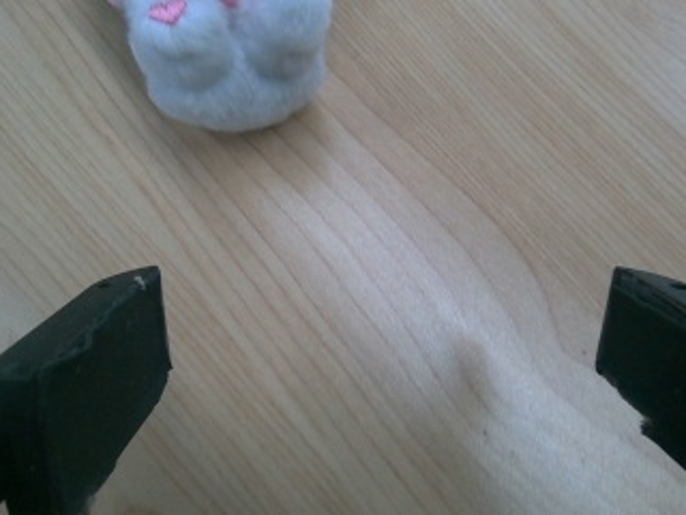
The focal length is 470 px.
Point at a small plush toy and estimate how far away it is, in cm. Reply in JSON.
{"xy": [228, 54], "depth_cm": 11.8}
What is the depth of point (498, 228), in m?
0.147
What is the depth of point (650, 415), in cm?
7.9
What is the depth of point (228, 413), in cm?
12.9
